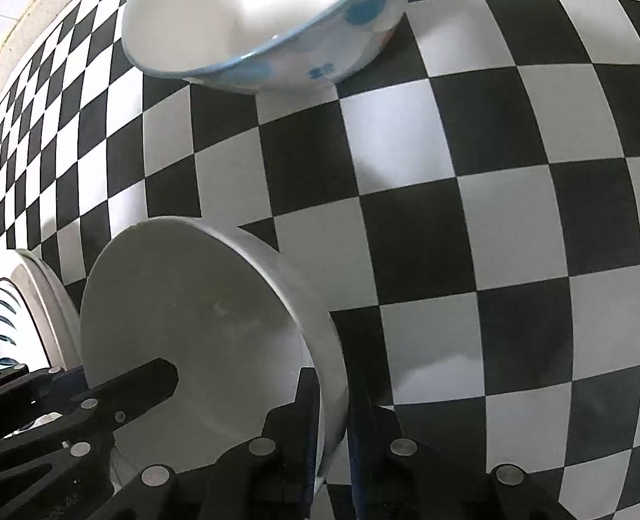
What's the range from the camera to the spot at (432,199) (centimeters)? About 11.6 cm from the camera.
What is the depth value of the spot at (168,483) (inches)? 2.3 in from the camera.
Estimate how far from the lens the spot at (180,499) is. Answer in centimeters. The camera is 5.9 cm from the spot at (180,499).
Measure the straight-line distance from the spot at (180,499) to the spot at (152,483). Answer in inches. roughly 0.3 in
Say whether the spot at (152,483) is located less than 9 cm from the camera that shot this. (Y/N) Y
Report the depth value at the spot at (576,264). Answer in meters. Roughly 0.101 m.
